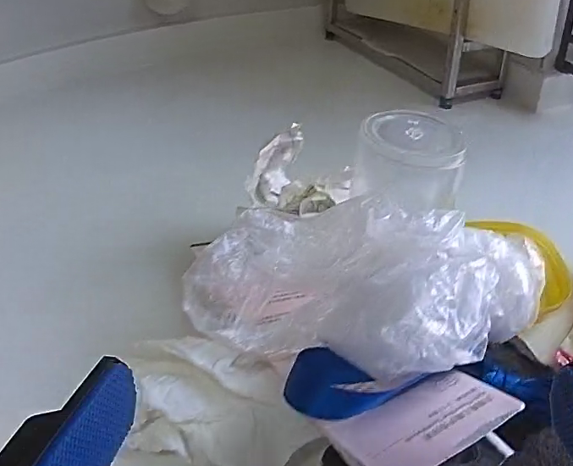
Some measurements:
Comparing how far the surface at <244, 319> and the surface at <557, 92> are from the camera, the nearer is the surface at <244, 319>.
The distance from the surface at <557, 92> to the surface at <517, 446> is three hundred ninety-six millimetres.
The surface at <517, 446> lies at roughly one hundred sixty-nine millimetres from the camera.
